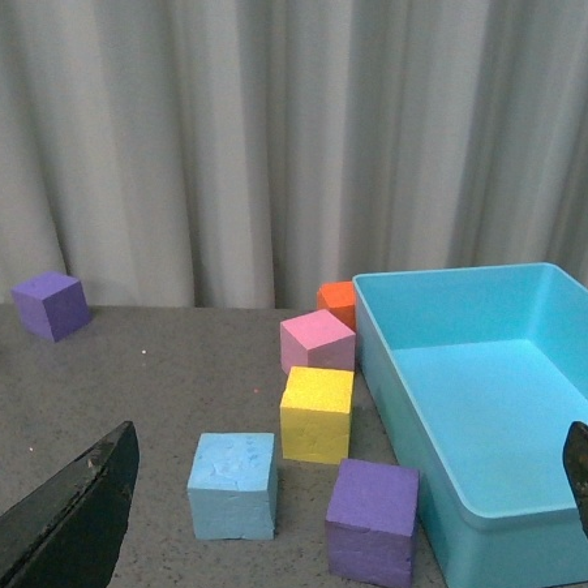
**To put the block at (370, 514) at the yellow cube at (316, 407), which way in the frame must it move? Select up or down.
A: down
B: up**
B

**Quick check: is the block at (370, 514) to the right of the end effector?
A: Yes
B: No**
A

